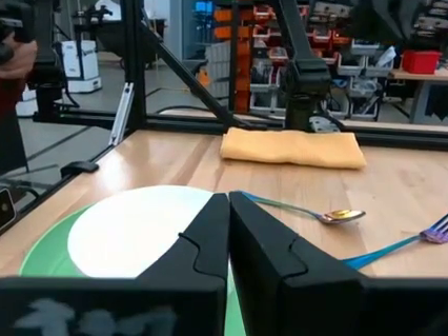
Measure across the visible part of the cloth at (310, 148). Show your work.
Physical size ≈ 24.6 cm
Opposite edges: (221, 145), (361, 151)
Size in pixels = sqrt((361 - 221)^2 + (151 - 145)^2) = 140 px
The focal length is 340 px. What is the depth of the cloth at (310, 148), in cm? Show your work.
Depth = focal length * physical size / size in pixels = 340 * 24.6 / 140 = 59.7 cm
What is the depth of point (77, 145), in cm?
303.2
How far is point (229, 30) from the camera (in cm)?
259.2
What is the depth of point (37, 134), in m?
3.236
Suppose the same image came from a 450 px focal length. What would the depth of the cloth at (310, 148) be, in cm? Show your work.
Depth = focal length * physical size / size in pixels = 450 * 24.6 / 140 = 79.1 cm
